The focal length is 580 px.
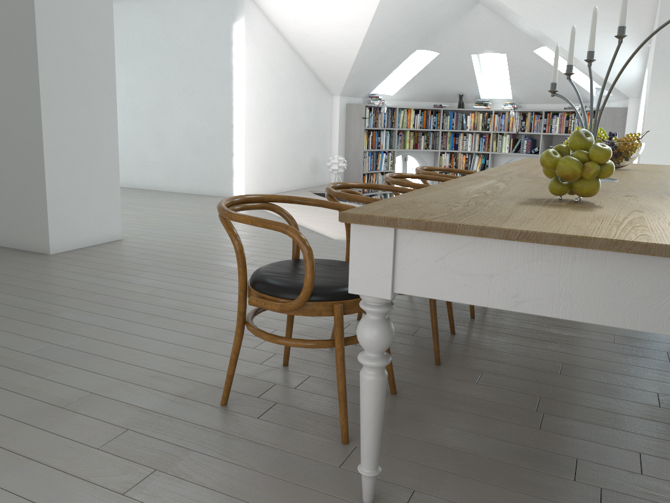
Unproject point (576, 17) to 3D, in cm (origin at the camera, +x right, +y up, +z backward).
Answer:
(267, 240, -642)

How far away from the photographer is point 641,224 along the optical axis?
4.39 feet

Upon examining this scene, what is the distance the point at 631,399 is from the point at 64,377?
2.20 m

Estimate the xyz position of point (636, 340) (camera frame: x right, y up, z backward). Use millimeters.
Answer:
(1496, -525, -2873)

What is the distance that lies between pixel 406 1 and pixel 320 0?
1.10m

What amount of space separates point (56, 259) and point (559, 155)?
3.61m

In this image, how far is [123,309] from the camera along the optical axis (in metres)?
3.10

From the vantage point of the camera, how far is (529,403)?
218 cm

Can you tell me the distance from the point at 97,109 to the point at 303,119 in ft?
15.3

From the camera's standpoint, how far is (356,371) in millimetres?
2414

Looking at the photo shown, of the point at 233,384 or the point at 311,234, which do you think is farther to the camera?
the point at 311,234

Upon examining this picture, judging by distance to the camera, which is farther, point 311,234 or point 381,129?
point 381,129

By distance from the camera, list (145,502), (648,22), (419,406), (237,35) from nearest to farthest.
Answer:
(145,502) → (419,406) → (648,22) → (237,35)

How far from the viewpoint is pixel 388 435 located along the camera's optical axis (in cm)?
192

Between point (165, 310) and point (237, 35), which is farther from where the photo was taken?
point (237, 35)

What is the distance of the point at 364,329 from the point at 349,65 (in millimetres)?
7634

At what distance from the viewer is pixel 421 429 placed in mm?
1964

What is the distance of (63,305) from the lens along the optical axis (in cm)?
313

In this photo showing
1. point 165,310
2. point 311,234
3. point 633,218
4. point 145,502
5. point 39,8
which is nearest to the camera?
point 633,218

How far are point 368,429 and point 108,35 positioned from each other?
4.11 m

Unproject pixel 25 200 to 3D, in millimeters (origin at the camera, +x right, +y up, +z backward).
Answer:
(-2288, 251, -4293)

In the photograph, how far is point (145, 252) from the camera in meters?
4.44

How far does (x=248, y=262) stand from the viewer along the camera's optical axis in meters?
4.20
